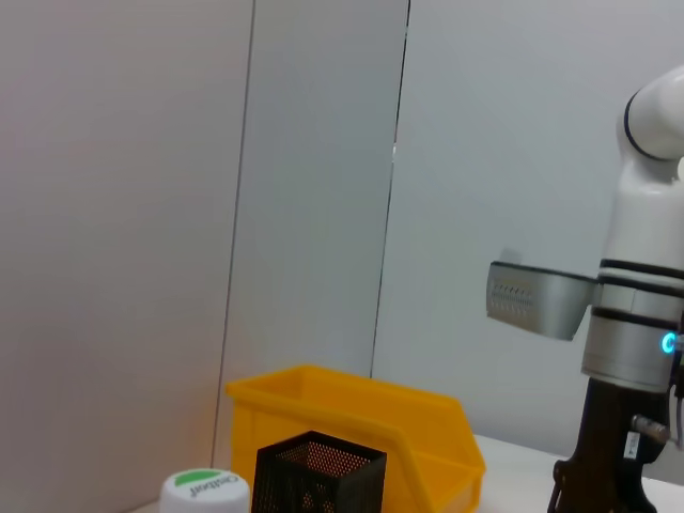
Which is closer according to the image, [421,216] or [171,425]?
[171,425]

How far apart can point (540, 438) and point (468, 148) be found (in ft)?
1.469

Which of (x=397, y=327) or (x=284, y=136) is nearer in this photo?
(x=284, y=136)

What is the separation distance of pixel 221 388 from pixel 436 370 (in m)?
0.438

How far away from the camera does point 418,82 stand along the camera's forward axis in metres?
1.036

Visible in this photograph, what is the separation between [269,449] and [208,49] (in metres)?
0.372

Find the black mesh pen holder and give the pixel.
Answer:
[319,476]

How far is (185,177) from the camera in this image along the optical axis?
0.608 meters

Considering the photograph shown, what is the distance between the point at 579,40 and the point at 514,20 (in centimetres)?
10.0

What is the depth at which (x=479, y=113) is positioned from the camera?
3.275 ft

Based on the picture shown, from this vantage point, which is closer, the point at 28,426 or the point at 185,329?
the point at 28,426

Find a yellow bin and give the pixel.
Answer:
[354,412]

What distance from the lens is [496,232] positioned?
98.9 centimetres

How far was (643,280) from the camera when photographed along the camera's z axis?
479 mm

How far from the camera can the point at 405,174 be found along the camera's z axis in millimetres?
1044

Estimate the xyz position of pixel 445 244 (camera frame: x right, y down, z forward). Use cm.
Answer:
(17.2, -2.3, 102.0)

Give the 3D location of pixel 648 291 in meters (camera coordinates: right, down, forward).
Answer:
(0.227, 0.023, 0.477)

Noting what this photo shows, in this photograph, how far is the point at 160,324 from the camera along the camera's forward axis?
60.1 centimetres

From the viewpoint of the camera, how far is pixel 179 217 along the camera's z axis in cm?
60.7
